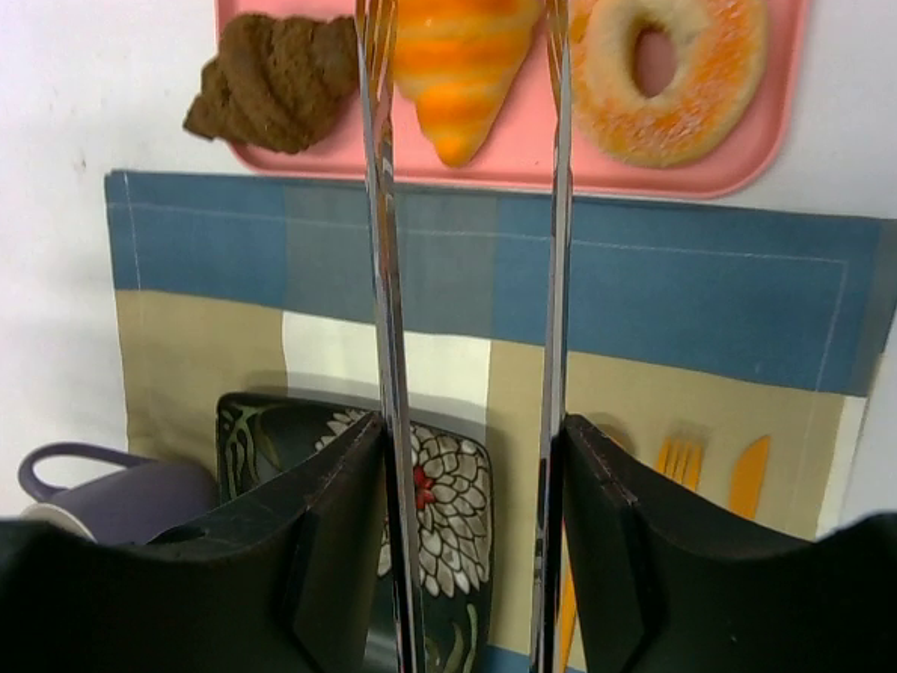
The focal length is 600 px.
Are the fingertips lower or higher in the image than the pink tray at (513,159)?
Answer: lower
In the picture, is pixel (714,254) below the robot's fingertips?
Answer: no
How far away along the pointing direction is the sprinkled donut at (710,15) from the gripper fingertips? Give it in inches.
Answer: 6.6 in
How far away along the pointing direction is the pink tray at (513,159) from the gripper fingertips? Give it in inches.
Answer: 7.4 in
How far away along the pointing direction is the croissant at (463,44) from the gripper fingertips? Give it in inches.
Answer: 7.5 in
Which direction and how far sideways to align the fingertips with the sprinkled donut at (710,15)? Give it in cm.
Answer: right by 9.3 cm
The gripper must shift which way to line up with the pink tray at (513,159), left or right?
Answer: right
